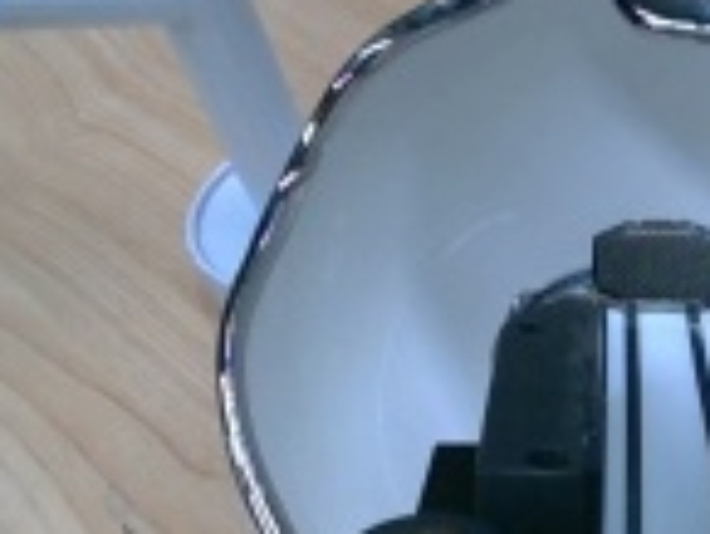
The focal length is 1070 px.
> Looking at this photo, what's the depth of the point at (x=183, y=46)?
(A) 9.5 inches
(B) 15.0 inches
A
> Looking at this photo, what's the depth of the point at (x=492, y=335)?
(A) 8.1 inches
(B) 5.1 inches
(C) 12.8 inches
A
> Looking at this photo, what's the depth of the point at (x=271, y=173)?
(A) 6.2 inches
(B) 10.6 inches
B
> Looking at this photo, what's the depth of the point at (x=497, y=178)?
(A) 7.6 inches
(B) 5.0 inches
A
> Looking at this photo, what's the depth of the point at (x=359, y=129)?
(A) 6.9 inches
(B) 10.8 inches
A
> Looking at this photo, what's the depth of the point at (x=271, y=120)?
(A) 10.2 inches
(B) 6.3 inches
(C) 2.4 inches
(D) 3.9 inches
A
> From this vantage point, how far off is the point at (x=193, y=286)?
(A) 1.9 inches
(B) 11.8 inches
(C) 6.4 inches
(D) 3.4 inches
B
